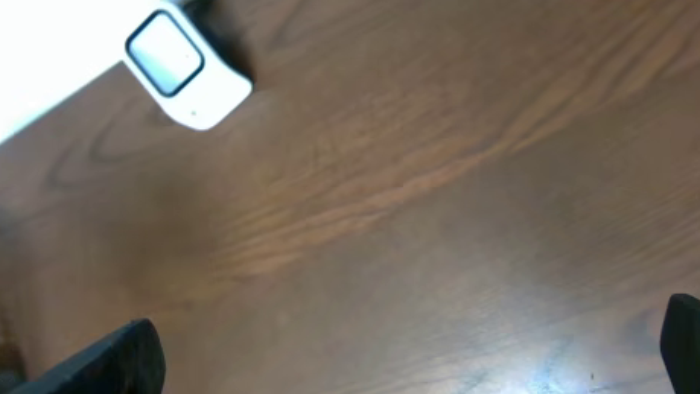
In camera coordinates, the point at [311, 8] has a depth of 579 mm.
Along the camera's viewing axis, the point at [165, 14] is 555 mm out.
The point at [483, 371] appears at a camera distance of 478 mm.
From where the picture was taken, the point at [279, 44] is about 594 mm away.
